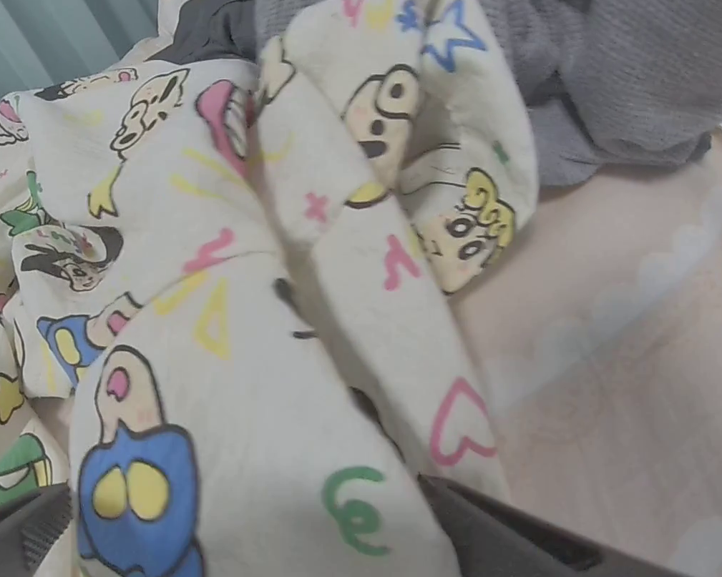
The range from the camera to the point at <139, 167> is 8.7 cm.
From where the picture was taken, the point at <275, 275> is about 7.8 cm away.
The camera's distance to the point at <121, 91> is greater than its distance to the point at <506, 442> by 4.1 cm.
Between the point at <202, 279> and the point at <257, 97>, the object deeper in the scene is the point at <257, 97>.
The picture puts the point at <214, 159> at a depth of 8.4 cm.
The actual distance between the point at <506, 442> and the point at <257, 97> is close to 12.6 cm.
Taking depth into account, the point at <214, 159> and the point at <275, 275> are 3.5 cm apart.
